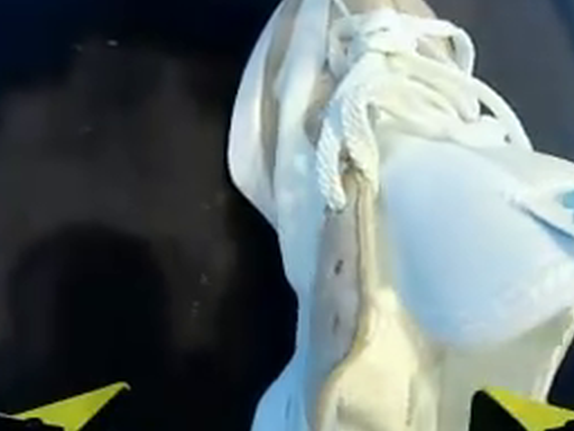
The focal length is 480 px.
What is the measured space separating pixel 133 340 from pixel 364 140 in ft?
0.447

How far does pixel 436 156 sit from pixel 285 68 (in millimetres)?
85

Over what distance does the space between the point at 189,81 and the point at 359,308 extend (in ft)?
0.518

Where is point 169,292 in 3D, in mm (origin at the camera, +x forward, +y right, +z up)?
(201, -51, -34)

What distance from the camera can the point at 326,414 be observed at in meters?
0.108

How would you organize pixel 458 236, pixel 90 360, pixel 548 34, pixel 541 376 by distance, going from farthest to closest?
pixel 548 34
pixel 90 360
pixel 541 376
pixel 458 236

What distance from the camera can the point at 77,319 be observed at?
7.40 inches

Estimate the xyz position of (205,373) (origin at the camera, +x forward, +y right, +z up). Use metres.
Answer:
(0.198, -0.036, -0.069)

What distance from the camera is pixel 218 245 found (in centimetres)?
21.1

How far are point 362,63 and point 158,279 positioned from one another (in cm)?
12.7

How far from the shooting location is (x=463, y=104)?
0.432 ft

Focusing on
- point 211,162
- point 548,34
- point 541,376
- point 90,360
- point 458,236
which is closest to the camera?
point 458,236

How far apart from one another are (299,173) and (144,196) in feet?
0.285

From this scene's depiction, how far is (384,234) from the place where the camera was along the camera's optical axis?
0.106 meters

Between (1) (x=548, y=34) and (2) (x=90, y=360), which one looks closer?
(2) (x=90, y=360)

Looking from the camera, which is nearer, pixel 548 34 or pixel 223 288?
pixel 223 288

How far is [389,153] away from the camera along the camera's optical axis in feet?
0.374

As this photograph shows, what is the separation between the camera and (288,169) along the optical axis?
0.508ft

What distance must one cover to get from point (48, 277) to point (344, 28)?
15.7 cm

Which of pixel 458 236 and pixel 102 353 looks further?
pixel 102 353

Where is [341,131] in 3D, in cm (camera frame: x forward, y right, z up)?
(11.7, 1.4, 2.1)

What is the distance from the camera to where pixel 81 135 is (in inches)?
7.99

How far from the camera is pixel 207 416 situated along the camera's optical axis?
0.195m
